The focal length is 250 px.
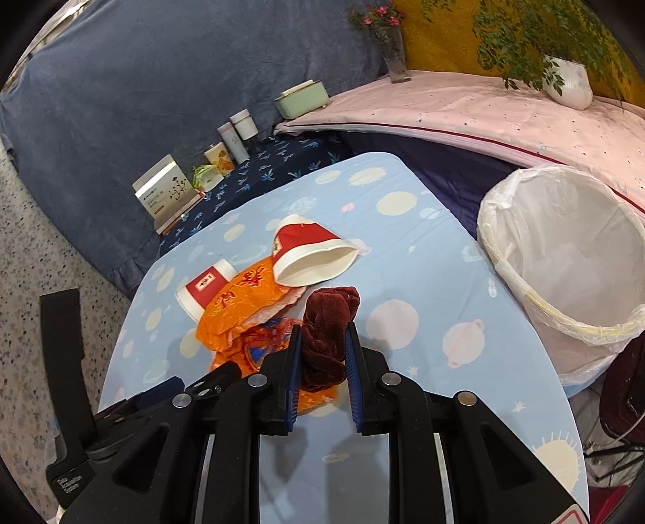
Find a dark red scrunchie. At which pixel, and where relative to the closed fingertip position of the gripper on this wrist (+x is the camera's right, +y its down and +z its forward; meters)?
(329, 332), offset (0.001, -0.007, -0.011)

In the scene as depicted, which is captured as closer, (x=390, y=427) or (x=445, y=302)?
(x=390, y=427)

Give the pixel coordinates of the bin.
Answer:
(564, 262)

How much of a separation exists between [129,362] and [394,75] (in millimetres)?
1318

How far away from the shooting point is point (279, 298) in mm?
246

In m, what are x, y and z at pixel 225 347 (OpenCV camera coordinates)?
(-0.094, 0.073, 0.220)

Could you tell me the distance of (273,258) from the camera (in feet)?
0.864

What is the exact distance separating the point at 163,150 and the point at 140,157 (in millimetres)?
102

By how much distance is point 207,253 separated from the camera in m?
0.427

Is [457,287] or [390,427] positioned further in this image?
[457,287]

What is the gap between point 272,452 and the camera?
16.4cm

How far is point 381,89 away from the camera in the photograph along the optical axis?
0.783 m

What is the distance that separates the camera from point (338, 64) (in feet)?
2.836

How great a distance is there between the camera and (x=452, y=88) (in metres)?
0.532

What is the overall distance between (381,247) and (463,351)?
0.144 m

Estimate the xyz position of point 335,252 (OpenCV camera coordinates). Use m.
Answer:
(0.011, -0.019, 0.255)

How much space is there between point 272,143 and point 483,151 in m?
0.896

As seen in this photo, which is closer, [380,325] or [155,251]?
[380,325]

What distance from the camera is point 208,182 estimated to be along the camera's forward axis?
33.01 inches
